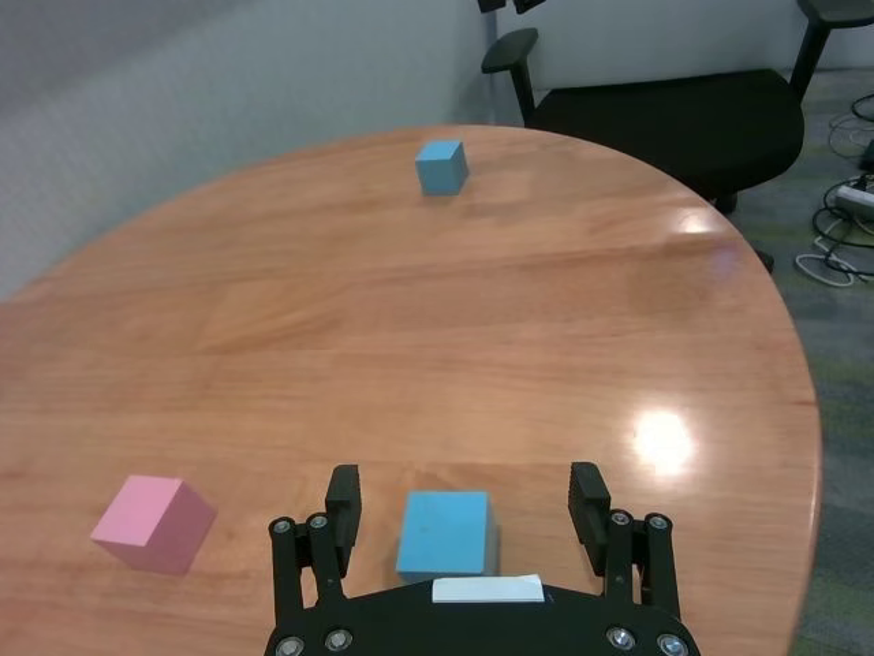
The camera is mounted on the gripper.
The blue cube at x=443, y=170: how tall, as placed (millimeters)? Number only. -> 32
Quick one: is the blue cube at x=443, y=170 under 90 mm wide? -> yep
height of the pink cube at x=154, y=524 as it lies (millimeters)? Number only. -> 31
